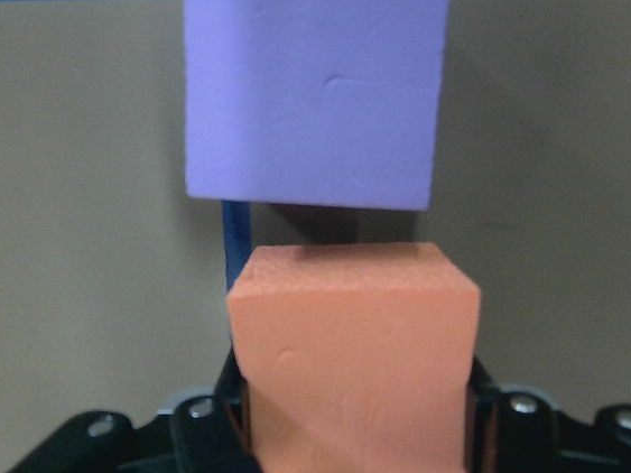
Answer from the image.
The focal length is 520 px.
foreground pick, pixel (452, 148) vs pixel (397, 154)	pixel (397, 154)
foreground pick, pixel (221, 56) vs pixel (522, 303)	pixel (221, 56)
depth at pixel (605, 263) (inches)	7.7
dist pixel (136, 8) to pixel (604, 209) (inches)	7.1
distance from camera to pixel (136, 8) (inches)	7.0
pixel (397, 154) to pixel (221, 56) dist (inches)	1.8
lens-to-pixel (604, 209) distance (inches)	7.5
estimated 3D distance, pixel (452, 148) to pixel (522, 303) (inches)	2.6
